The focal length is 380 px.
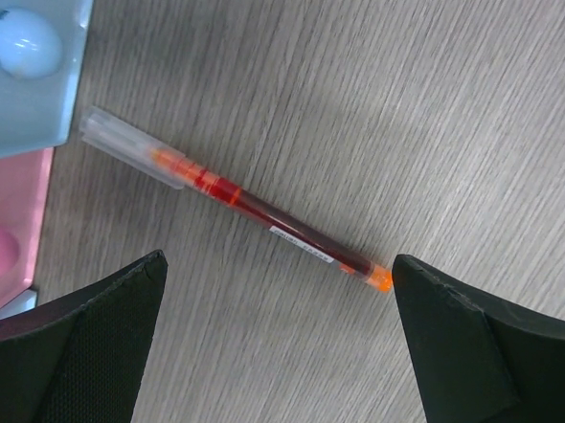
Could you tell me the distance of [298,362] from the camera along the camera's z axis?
18.3cm

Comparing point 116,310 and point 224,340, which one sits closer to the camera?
point 116,310

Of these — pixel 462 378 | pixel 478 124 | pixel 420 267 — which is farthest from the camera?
pixel 478 124

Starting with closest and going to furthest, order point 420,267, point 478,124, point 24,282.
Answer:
point 420,267, point 478,124, point 24,282

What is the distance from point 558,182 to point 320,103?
0.104 meters

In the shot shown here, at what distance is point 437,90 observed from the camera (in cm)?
14.3

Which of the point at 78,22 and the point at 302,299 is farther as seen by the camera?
the point at 302,299

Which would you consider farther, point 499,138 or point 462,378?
point 499,138

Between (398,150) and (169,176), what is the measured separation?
0.093 metres

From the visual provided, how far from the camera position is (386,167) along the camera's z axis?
0.153m

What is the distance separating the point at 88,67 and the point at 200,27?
0.154 feet

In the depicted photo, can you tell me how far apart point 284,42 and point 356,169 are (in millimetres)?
56

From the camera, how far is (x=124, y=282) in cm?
11.1

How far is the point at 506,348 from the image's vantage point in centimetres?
7.5

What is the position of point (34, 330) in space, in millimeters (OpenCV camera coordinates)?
(-49, 24, 75)

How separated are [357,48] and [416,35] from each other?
0.86 inches

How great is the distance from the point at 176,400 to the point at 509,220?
0.600ft

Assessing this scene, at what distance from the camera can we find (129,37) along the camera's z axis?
143 mm

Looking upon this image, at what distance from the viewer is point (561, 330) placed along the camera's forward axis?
72 millimetres

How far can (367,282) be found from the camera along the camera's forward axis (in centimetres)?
16.4

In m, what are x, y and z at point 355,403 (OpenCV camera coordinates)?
(0.037, 0.098, 0.190)

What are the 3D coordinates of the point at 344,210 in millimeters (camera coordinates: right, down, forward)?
(26, -1, 159)

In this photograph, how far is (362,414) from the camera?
19.2cm
